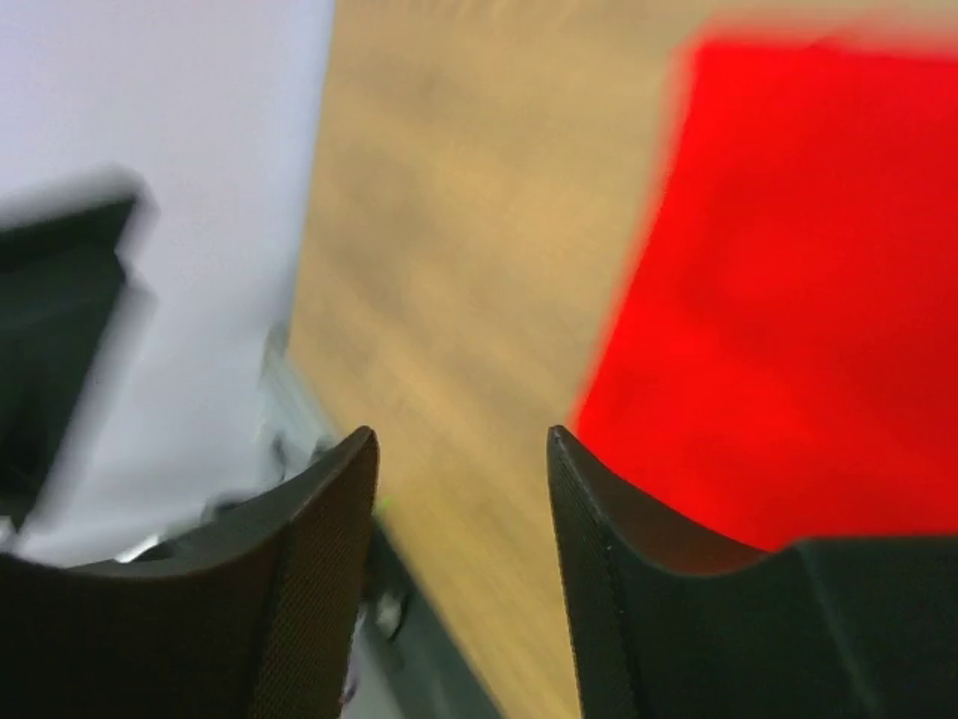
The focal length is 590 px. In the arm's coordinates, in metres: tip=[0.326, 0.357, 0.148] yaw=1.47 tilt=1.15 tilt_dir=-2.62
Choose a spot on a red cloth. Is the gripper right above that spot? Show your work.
Red cloth: at (773, 393)
Spot straight below the gripper: (709, 406)
Offset right in the image ≈ 0.023 m
Offset up in the image ≈ 0.006 m
Image right, in the arm's axes = (cos(yaw), sin(yaw)) = (cos(1.47), sin(1.47)) = (0.101, 0.995)
Image up, in the arm's axes = (-sin(yaw), cos(yaw)) = (-0.995, 0.101)
Move = offset right × image right + offset up × image up = 0.023 × (0.101, 0.995) + 0.006 × (-0.995, 0.101) = (-0.004, 0.023) m
New position = tip + move = (0.326, 0.357) + (-0.004, 0.023) = (0.322, 0.380) m
Distance to move = √((-0.004)² + 0.023²) = 0.023 m
Lined up (within 0.02 m)? 0.023 ≥ 0.02, so no
